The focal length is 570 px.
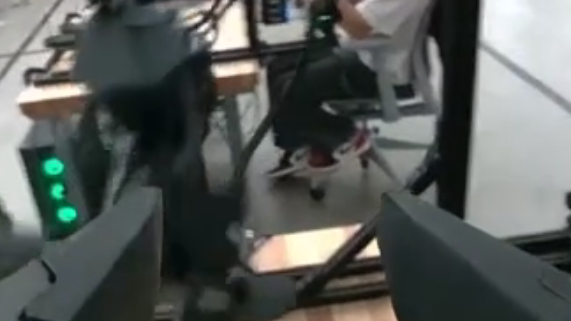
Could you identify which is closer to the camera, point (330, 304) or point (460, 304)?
point (460, 304)

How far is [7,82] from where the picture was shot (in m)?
4.306

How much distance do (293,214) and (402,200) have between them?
8.109 ft

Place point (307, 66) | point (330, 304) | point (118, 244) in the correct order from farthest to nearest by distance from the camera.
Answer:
point (307, 66)
point (330, 304)
point (118, 244)

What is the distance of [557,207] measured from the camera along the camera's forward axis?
252.4 cm

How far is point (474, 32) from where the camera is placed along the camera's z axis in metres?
0.718

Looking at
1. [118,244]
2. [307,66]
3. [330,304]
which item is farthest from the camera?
[307,66]

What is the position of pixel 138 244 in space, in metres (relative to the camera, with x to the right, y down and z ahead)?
(-0.021, 0.012, 0.082)

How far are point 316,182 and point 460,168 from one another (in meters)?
1.896

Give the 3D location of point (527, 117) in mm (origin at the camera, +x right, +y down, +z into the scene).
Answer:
(1295, -238, 3198)

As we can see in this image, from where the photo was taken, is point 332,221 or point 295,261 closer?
point 295,261

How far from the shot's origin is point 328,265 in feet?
2.982

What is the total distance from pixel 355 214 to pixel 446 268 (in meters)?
2.468

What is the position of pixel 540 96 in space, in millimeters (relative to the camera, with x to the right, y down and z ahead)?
(1443, -372, 3384)

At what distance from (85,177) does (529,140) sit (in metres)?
2.177

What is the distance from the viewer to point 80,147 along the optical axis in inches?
81.09

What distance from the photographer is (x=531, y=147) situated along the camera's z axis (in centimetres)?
293.7

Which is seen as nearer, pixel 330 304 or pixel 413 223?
pixel 413 223

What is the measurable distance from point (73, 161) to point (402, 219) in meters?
2.061

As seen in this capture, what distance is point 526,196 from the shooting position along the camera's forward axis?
259.9 cm

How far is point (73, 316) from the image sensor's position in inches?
2.33

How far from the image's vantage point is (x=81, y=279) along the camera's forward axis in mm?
68
